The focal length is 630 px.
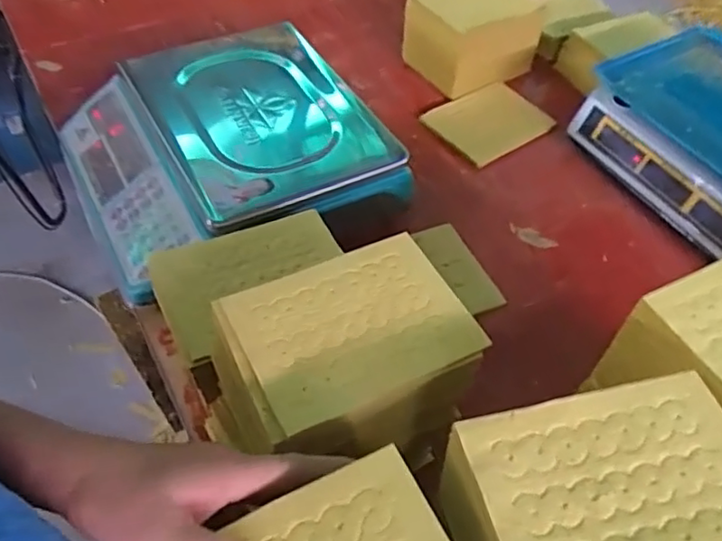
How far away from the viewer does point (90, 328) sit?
5.206ft

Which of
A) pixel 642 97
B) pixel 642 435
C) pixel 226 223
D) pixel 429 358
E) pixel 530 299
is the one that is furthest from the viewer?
pixel 642 97

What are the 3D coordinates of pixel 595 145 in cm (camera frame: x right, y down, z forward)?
(30.5, -16.2, 81.7)

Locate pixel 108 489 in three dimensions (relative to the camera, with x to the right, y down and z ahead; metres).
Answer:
(-0.126, 0.110, 0.314)

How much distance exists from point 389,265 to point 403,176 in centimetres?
21.8

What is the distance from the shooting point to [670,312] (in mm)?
424

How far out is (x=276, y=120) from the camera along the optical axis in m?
0.695

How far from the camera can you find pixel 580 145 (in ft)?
2.739

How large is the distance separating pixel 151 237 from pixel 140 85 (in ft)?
0.629

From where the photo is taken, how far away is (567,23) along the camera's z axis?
3.304 ft

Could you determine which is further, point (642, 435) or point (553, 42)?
point (553, 42)

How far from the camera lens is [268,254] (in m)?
0.569

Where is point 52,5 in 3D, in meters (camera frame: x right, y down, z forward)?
(-0.469, -0.403, 0.957)

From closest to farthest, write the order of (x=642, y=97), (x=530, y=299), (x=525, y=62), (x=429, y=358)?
(x=429, y=358)
(x=530, y=299)
(x=642, y=97)
(x=525, y=62)

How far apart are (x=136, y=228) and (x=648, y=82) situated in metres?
0.632

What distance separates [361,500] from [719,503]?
19.2cm

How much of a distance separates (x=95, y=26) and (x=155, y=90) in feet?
1.168

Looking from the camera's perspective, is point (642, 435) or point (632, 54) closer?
point (642, 435)

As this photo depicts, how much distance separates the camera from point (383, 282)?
0.474 meters

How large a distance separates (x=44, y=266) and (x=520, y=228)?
1309 mm

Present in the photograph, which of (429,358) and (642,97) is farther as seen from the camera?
(642,97)

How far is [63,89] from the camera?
2.751ft

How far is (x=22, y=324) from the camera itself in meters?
1.586
